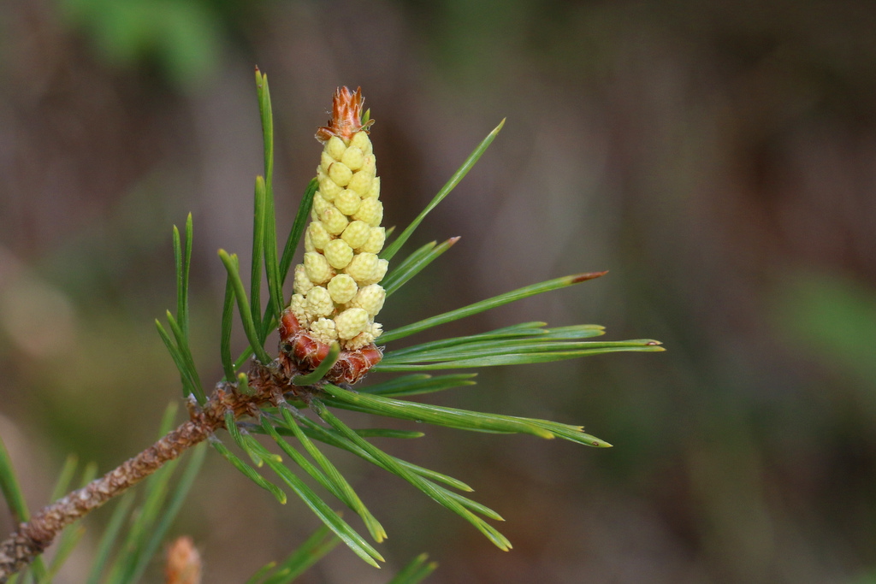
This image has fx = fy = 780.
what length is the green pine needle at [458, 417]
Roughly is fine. ~4 cm.
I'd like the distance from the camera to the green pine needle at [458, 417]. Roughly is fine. ~11 cm.
